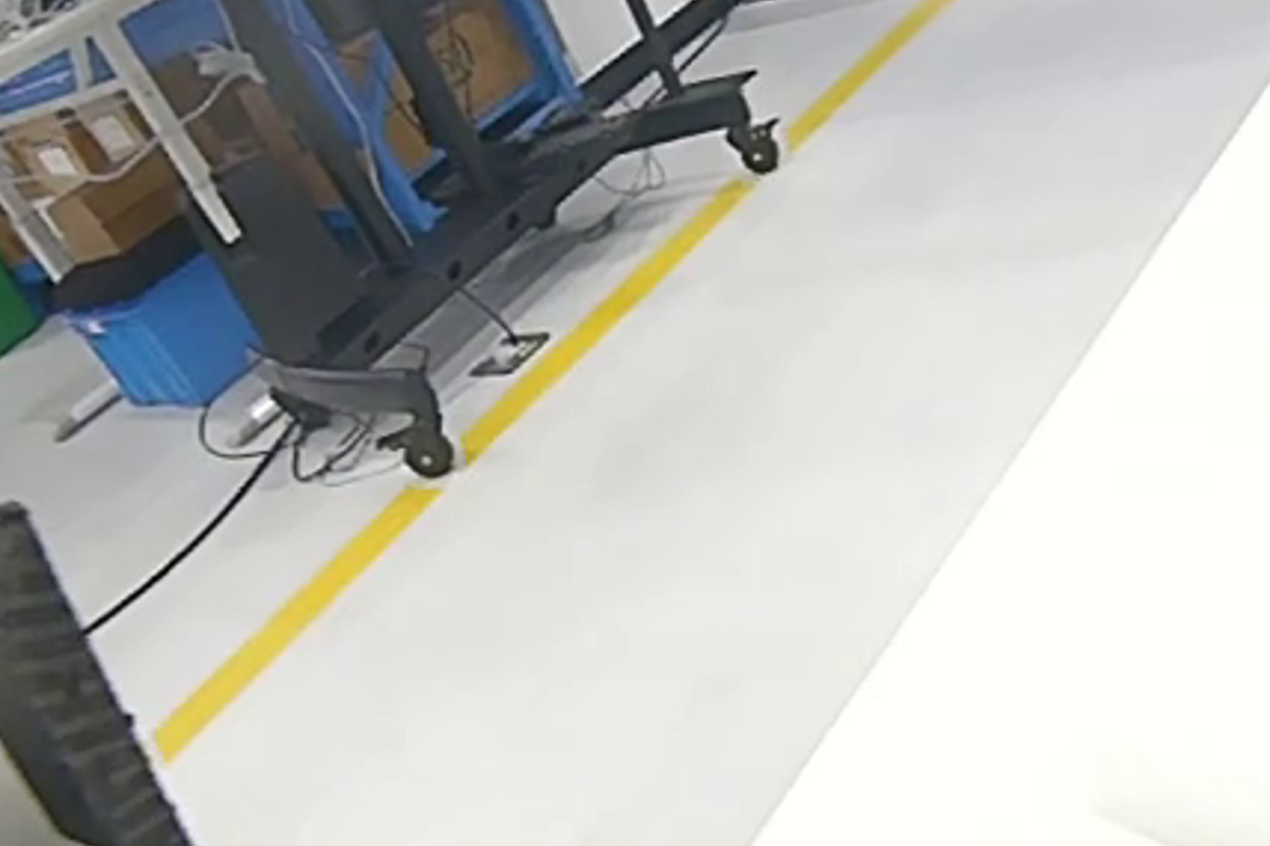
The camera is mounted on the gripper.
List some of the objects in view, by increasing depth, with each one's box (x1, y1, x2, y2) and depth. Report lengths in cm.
- blue plastic bin: [71, 255, 255, 407], 278.4 cm
- cardboard box: [39, 154, 187, 264], 280.7 cm

